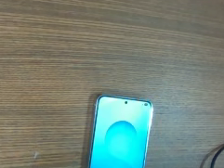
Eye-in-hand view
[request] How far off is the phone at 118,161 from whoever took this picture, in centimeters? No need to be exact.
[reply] Close to 34 cm.
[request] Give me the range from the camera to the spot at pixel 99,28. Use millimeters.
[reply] The camera is 333 mm from the spot at pixel 99,28.
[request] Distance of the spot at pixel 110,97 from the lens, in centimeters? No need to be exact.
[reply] Approximately 33 cm.
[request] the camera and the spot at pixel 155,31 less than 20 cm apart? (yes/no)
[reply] No.
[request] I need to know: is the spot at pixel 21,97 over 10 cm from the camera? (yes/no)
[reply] Yes.
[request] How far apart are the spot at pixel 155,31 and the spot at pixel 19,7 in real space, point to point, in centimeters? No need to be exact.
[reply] Best guess: 16 cm.
